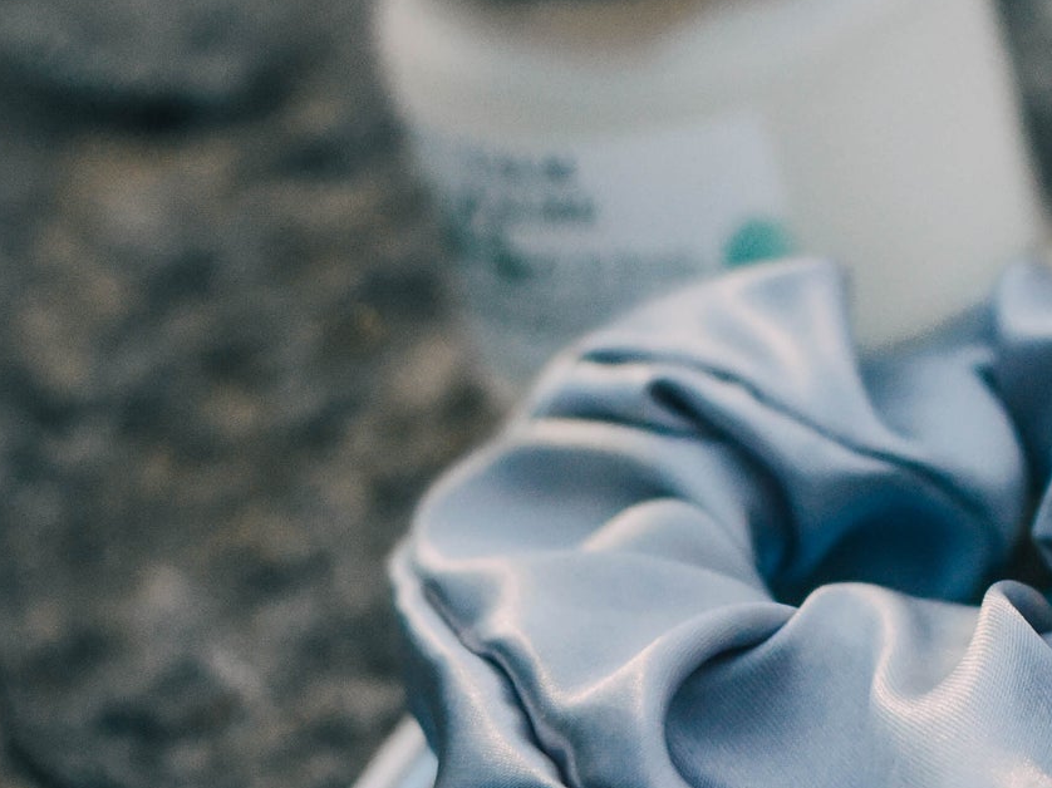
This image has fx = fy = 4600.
(1) depth of the jar label at pixel (x=595, y=226)
Solution: 19.3 in
(2) Going by depth from the camera, is the blue satin scrunchie at pixel (x=1008, y=625) the nearer one relative to the point at (x=82, y=474)? Write 1 for yes and 0 for no.
Solution: 1
(3) Measure the straight-line distance from the point at (x=9, y=108) to the blue satin scrunchie at pixel (x=1008, y=625).
Solution: 10.1 in
(4) I need to know which is nearer the camera, the point at (x=9, y=108) or the point at (x=748, y=422).
Solution: the point at (x=748, y=422)
(5) How far is the point at (x=337, y=492) from where the picture was taken?
Solution: 21.7 in
